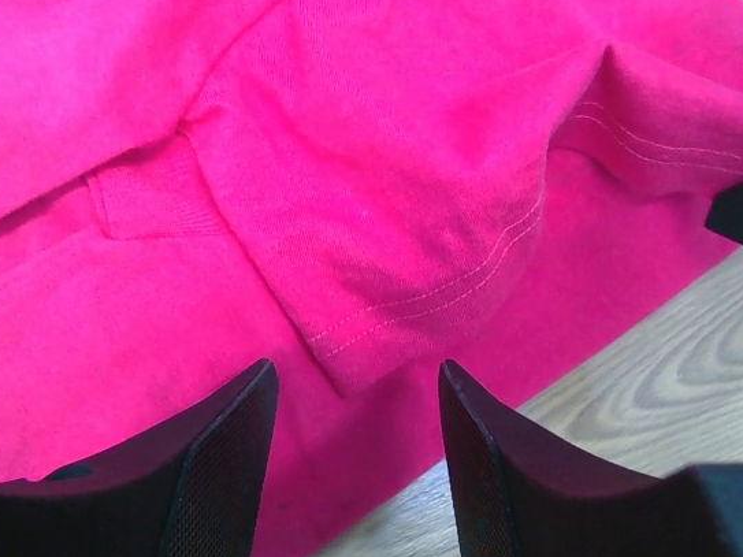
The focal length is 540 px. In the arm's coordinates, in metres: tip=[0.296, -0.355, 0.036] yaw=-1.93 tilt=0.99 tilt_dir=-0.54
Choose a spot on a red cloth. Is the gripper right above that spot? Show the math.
Red cloth: pixel (360, 177)
Going straight down, the gripper lands at: (350, 373)
Offset right in the picture ≈ 0.001 m
Offset up in the picture ≈ 0.055 m
Picture right, in the arm's axes = (cos(yaw), sin(yaw)) = (cos(-1.93), sin(-1.93)) = (-0.352, -0.936)
Picture up, in the arm's axes = (-sin(yaw), cos(yaw)) = (0.936, -0.352)
Move = offset right × picture right + offset up × picture up = 0.001 × (-0.352, -0.936) + 0.055 × (0.936, -0.352) = (0.051, -0.020) m
New position = tip + move = (0.296, -0.355) + (0.051, -0.020) = (0.347, -0.375) m
Length of the move = √(0.051² + (-0.020)²) = 0.055 m
Lined up (within 0.02 m)? 0.055 ≥ 0.02, so no
